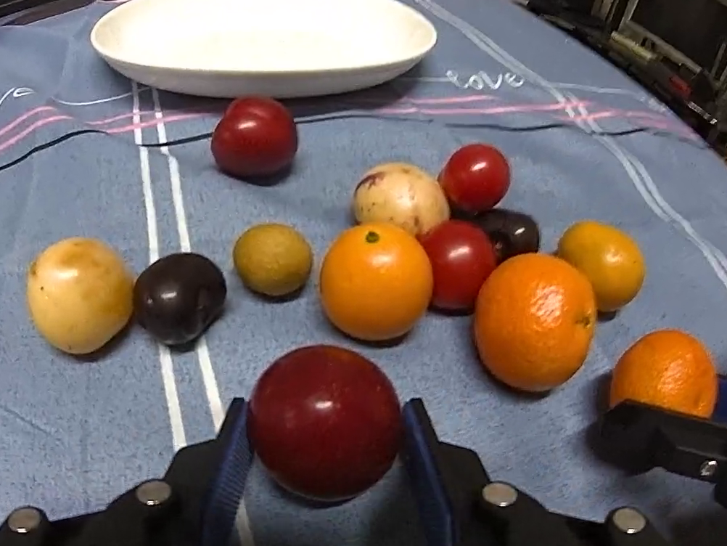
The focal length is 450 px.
Direction check: does moving the orange at pixel (536,304) to the dark red apple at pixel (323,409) mean going left or right in the image?
=> left
i need to know: does the white plate at pixel (222,35) go farther from the camera or closer to the camera when it's moved to the dark red apple?
=> closer
Find the orange at pixel (536,304) in the image. Is the white plate at pixel (222,35) to the right or left of it?
=> left
Tell me whether the orange at pixel (536,304) has to head closer to the camera or farther from the camera to reach the white plate at pixel (222,35).
=> farther
At a 0.06 m opening, is the dark red apple narrow enough for the gripper fingers?
=> yes
If the robot picked up the white plate at pixel (222,35), which way would it have to carry it in the image to reach the orange at pixel (536,304), down or up?
=> down
